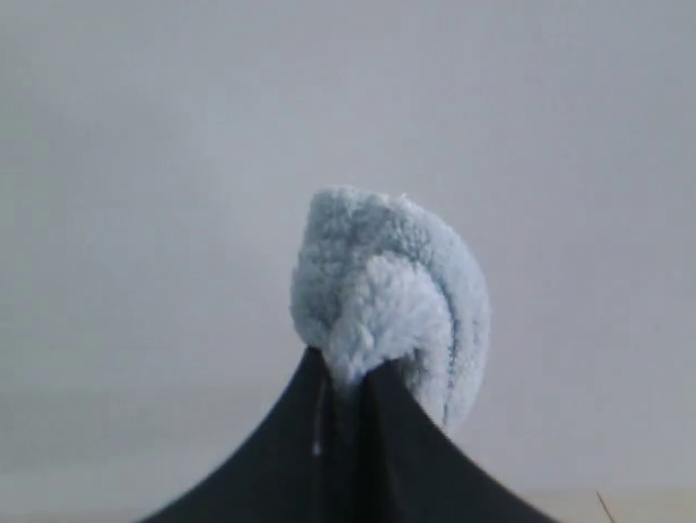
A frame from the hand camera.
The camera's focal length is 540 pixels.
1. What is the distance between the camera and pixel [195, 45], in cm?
It's 29.5 centimeters away.
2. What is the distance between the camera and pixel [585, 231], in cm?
It's 40.1 centimeters away.
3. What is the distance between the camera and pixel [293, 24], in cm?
It's 29.4 centimeters away.
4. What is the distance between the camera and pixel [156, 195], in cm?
It's 34.7 centimeters away.
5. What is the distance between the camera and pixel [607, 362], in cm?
It's 49.3 centimeters away.
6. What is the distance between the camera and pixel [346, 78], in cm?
It's 31.5 centimeters away.
